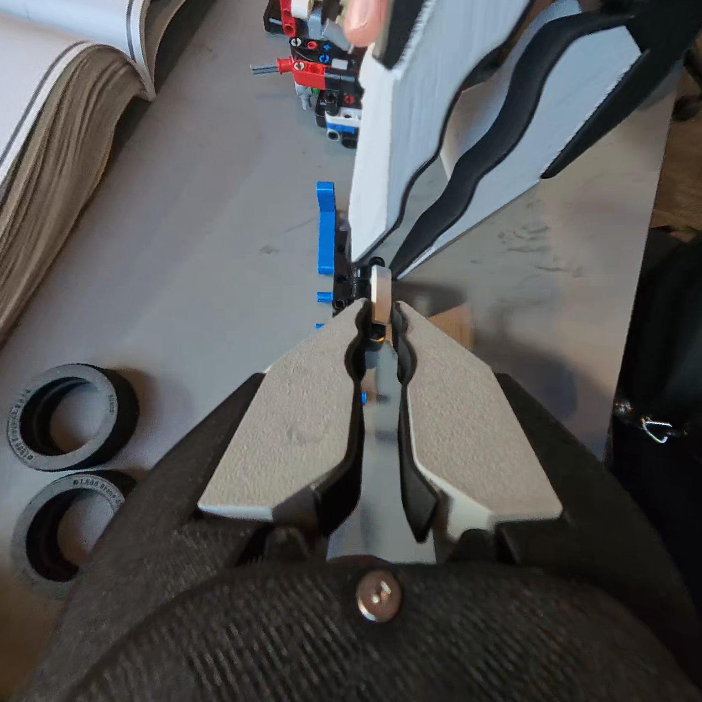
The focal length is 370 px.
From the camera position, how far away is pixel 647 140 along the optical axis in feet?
0.654

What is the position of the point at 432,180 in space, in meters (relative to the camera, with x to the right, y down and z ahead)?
(0.046, -0.095, 0.197)

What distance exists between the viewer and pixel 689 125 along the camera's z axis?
3.219 ft

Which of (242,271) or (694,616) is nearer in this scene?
(694,616)

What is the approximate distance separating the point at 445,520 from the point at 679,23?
0.146 meters

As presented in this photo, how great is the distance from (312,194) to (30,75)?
12.4cm

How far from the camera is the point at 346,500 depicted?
7.5cm

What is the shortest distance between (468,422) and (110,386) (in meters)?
0.148

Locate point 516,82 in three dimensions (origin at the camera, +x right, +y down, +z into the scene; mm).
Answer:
(52, -85, 109)

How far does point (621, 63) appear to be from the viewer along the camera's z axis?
3.82 inches

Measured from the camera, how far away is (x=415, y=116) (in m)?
0.100

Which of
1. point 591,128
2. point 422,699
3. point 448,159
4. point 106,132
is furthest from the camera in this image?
point 106,132

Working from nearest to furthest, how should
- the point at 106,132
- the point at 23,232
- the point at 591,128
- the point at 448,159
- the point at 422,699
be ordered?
the point at 422,699, the point at 591,128, the point at 448,159, the point at 23,232, the point at 106,132

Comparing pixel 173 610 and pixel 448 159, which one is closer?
pixel 173 610

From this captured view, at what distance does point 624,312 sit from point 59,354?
272 millimetres

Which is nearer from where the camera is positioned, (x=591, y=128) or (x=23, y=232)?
(x=591, y=128)

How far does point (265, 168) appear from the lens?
202mm

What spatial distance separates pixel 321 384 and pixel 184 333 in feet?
0.372

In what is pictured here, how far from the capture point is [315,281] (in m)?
0.185

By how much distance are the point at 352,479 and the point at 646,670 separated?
0.160ft

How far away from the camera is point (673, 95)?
0.206 m

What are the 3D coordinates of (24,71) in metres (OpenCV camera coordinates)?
(-0.138, -0.120, 0.167)

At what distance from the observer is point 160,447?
16.8 centimetres
